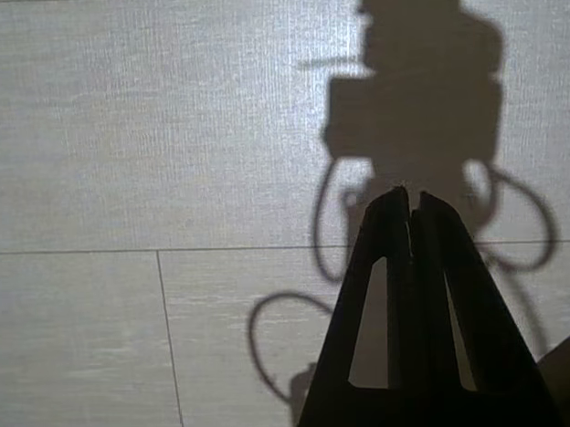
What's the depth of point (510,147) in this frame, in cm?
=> Somewhere near 45.2 cm.
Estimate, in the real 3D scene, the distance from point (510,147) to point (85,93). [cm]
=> Approximately 33.3 cm.
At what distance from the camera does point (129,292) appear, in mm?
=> Maybe 528 mm.
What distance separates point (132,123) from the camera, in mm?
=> The depth is 487 mm.
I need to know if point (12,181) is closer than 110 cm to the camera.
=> Yep
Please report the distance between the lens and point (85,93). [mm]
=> Point (85,93) sits about 486 mm away.
